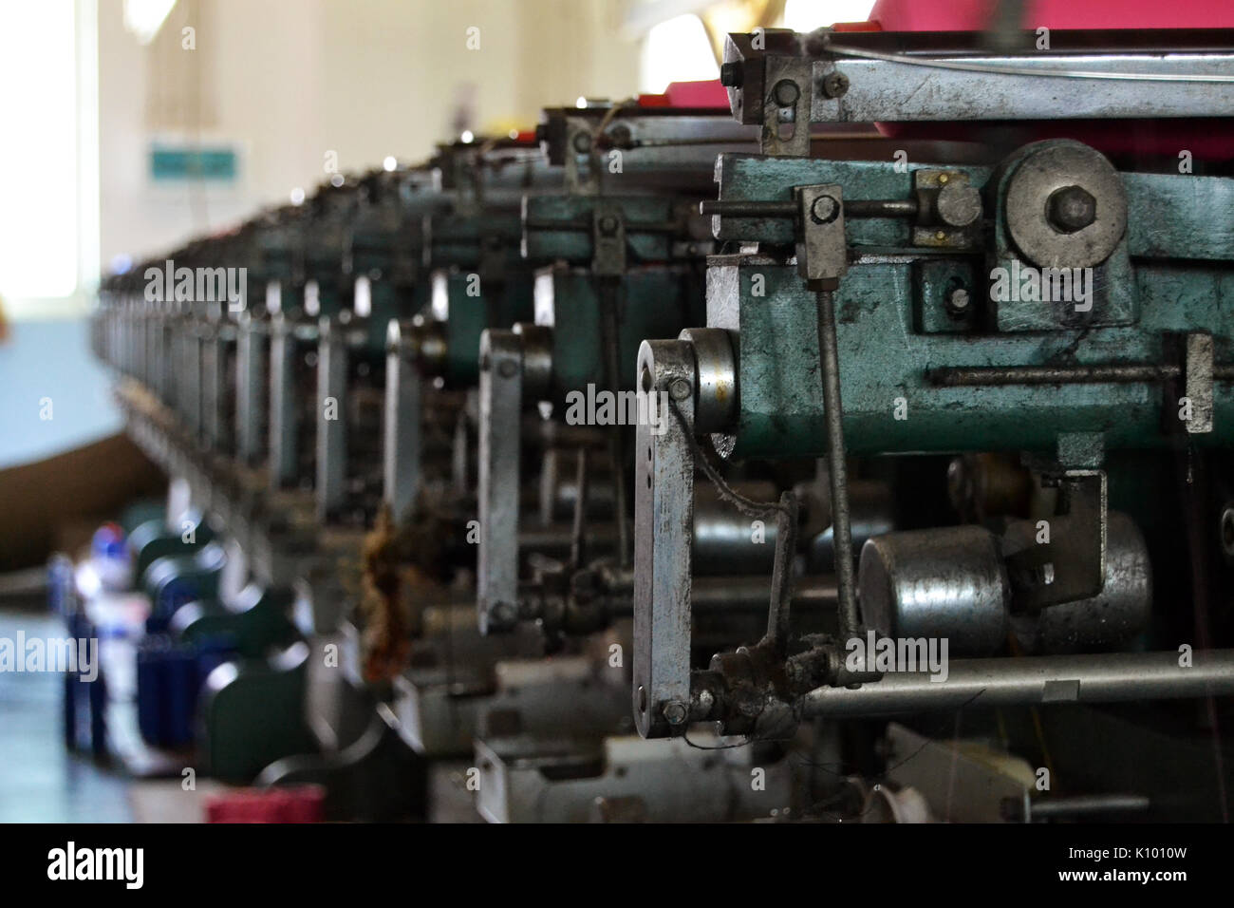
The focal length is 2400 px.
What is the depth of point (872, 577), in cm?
132.3
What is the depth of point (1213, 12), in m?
1.369
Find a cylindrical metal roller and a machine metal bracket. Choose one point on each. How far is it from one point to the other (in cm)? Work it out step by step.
Cylindrical metal roller: pixel (937, 587), depth ≈ 130.9 cm
Machine metal bracket: pixel (664, 541), depth ≈ 126.1 cm
Offset across the image ≈ 15.2 cm
Depth offset = 130.9 − 126.1 = 4.8 cm
Total distance = √(offset across the image² + depth offset²) = √(15.2² + 4.8²) = 15.9 cm
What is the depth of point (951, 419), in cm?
126.6
